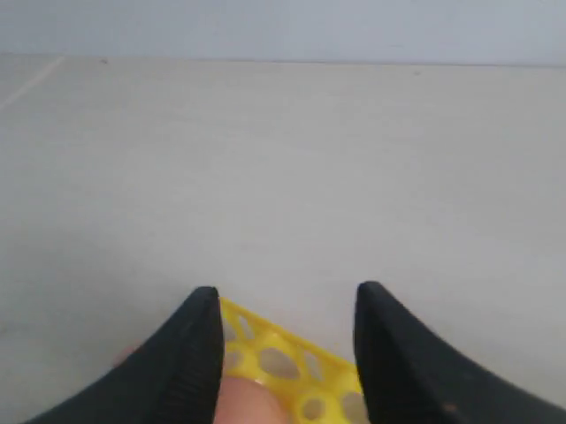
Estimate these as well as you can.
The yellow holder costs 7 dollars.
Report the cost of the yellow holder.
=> The yellow holder costs 7 dollars.
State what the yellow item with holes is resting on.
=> The yellow item with holes is resting on a pale grey surface.
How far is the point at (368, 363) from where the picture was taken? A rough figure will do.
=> 11 cm.
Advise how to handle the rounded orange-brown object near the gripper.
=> Grip it gently and evenly from both sides, since it looks like an egg and could crack.
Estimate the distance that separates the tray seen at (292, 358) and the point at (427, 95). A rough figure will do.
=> 23 cm.
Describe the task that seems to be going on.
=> The gripper seems to be handling a rounded, egg-like object near a holder, perhaps to pick it up or place it.
